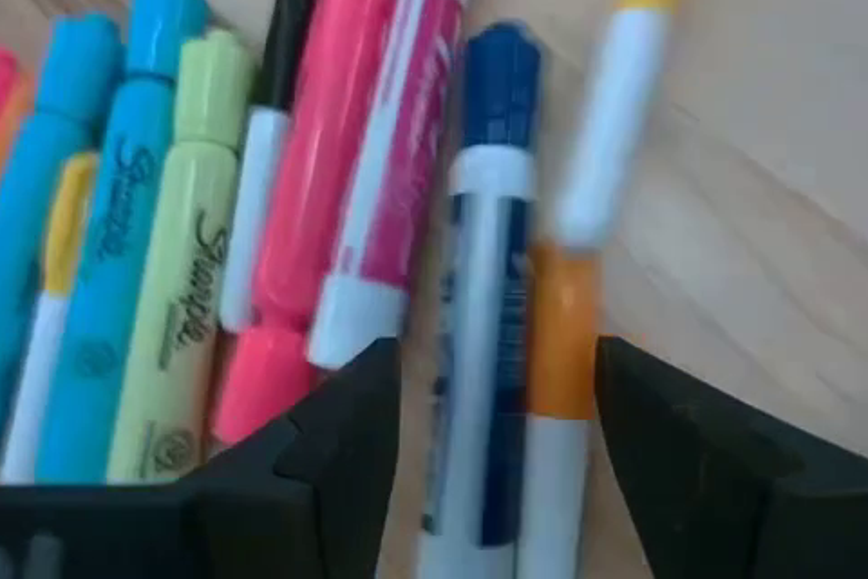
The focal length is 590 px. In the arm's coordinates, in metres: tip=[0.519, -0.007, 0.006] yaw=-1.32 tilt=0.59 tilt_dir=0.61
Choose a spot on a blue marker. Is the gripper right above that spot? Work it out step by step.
Blue marker: at (487, 272)
Where the gripper would land: (500, 355)
Gap right in the picture ≈ -0.002 m
Gap up in the picture ≈ 0.016 m
Picture right, in the arm's axes = (cos(yaw), sin(yaw)) = (cos(-1.32), sin(-1.32)) = (0.248, -0.969)
Picture up, in the arm's axes = (-sin(yaw), cos(yaw)) = (0.969, 0.248)
Move = gap right × picture right + gap up × picture up = -0.002 × (0.248, -0.969) + 0.016 × (0.969, 0.248) = (0.015, 0.006) m
Goal = tip + move = (0.519, -0.007) + (0.015, 0.006) = (0.534, -0.001) m
Length of the move = √(0.015² + 0.006²) = 0.016 m
Lined up (within 0.02 m)? 0.016 < 0.02, so yes
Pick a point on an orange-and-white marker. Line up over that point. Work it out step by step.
Orange-and-white marker: at (583, 216)
Where the gripper would land: (500, 355)
Gap right in the picture ≈ 0.016 m
Gap up in the picture ≈ 0.028 m
Picture right, in the arm's axes = (cos(yaw), sin(yaw)) = (cos(-1.32), sin(-1.32)) = (0.248, -0.969)
Picture up, in the arm's axes = (-sin(yaw), cos(yaw)) = (0.969, 0.248)
Move = gap right × picture right + gap up × picture up = 0.016 × (0.248, -0.969) + 0.028 × (0.969, 0.248) = (0.031, -0.009) m
Goal = tip + move = (0.519, -0.007) + (0.031, -0.009) = (0.550, -0.016) m
Length of the move = √(0.031² + (-0.009)²) = 0.032 m
Lined up already (within 0.02 m)? 0.032 ≥ 0.02, so no
